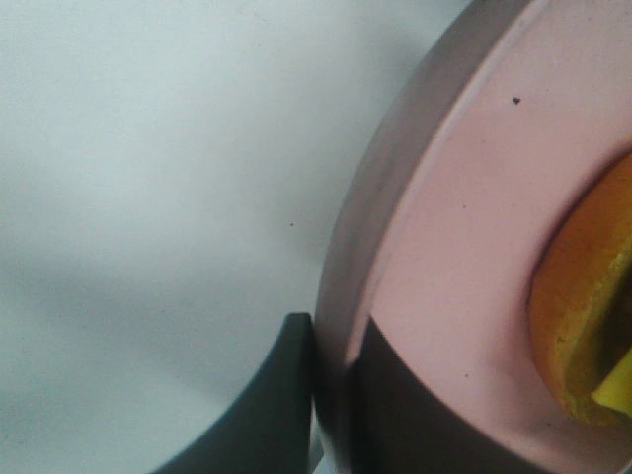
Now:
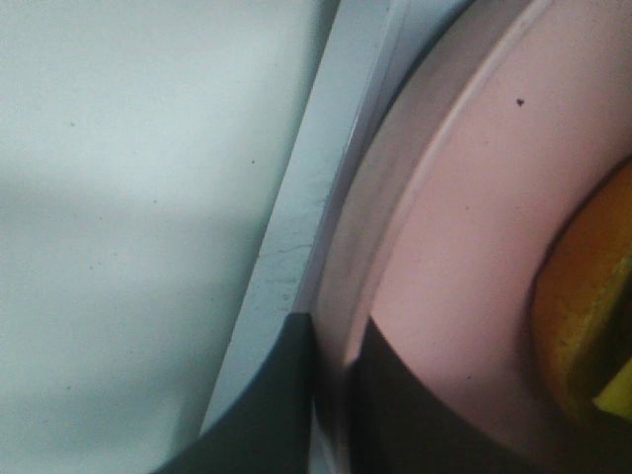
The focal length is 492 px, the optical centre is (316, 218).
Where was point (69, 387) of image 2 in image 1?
hidden
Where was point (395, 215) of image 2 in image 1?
moved
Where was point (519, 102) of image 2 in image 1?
moved
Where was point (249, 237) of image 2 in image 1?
hidden
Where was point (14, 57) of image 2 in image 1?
hidden
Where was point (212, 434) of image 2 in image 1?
on the gripper
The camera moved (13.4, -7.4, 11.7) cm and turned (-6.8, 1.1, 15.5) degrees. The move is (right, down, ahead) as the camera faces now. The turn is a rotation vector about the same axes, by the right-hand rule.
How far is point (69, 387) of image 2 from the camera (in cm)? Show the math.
In image 1: hidden, so can't triangulate
Depth ≈ 17.4 cm
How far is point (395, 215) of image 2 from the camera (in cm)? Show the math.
In image 1: it moved, so can't triangulate
Depth ≈ 8.2 cm
